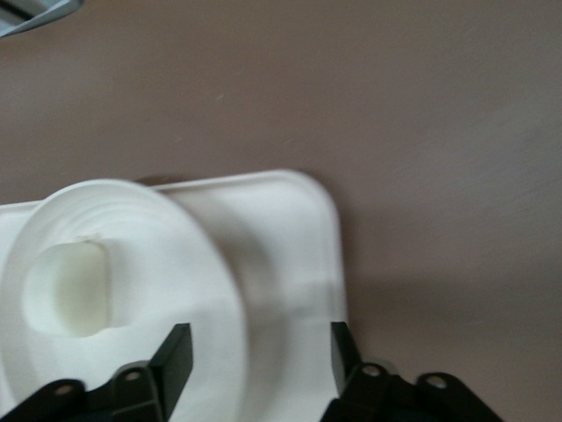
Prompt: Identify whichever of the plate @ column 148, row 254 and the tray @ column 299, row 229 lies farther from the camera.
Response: plate

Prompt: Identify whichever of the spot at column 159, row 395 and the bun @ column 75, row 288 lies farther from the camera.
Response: bun @ column 75, row 288

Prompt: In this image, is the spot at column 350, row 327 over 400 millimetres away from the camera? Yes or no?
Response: No.

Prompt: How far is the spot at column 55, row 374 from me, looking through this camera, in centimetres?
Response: 24.6

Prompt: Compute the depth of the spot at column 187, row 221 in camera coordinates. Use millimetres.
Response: 222

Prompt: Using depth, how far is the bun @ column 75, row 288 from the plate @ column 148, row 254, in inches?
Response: 1.9

